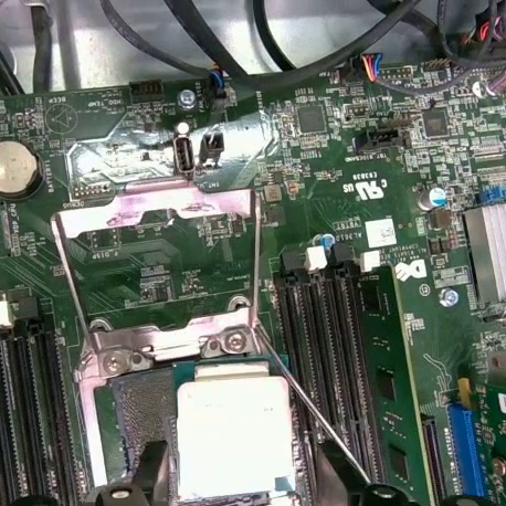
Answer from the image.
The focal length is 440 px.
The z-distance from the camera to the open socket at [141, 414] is 7 in.
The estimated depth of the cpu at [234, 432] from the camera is 7 in.
